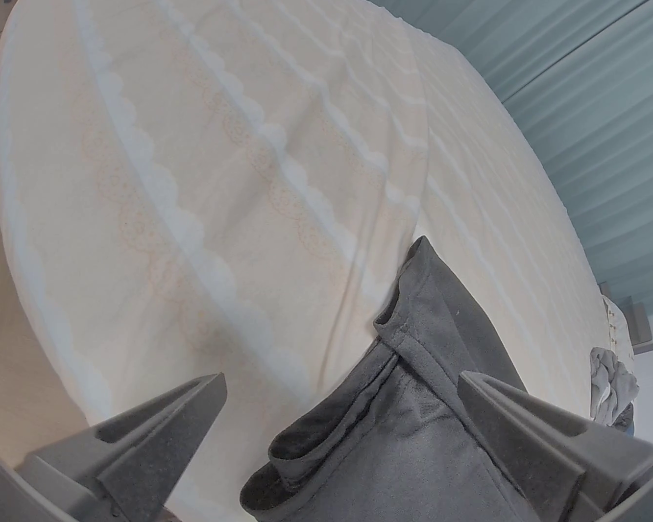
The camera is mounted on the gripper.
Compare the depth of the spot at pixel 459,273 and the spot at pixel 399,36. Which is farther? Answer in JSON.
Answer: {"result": "spot at pixel 399,36"}
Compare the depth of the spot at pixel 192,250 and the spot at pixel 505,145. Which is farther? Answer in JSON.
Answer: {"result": "spot at pixel 505,145"}
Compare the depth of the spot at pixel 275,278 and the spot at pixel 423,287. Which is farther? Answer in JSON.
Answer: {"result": "spot at pixel 423,287"}
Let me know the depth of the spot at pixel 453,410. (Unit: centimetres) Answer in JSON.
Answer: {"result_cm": 13.6}
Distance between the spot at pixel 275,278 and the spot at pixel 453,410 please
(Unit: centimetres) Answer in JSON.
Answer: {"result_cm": 13.7}
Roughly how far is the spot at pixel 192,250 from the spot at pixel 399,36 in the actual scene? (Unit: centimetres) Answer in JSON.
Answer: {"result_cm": 59.4}
